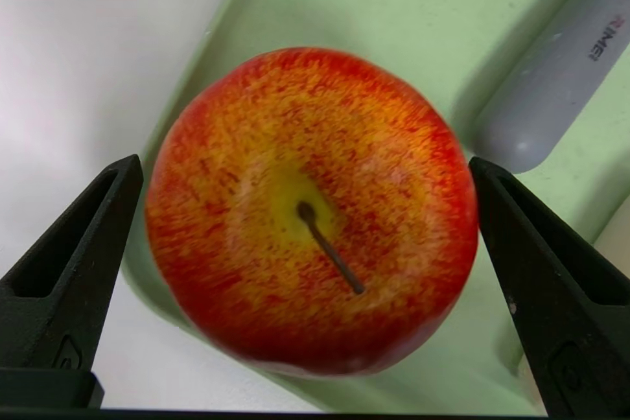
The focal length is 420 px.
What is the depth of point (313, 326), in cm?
8.3
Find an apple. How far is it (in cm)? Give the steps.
Position in the image: (310, 212)
Opposite edges: (217, 82), (411, 352)
Span in pixels = sqrt((411 - 217)^2 + (352 - 82)^2) = 332 px
Physical span: about 7.0 cm
Distance = focal length * physical span / span in pixels = 420 * 7.0 / 332 = 8.9 cm
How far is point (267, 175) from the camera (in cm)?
8.6
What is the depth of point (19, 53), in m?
0.156
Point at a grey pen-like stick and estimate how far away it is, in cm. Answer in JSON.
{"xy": [566, 63], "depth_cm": 12.1}
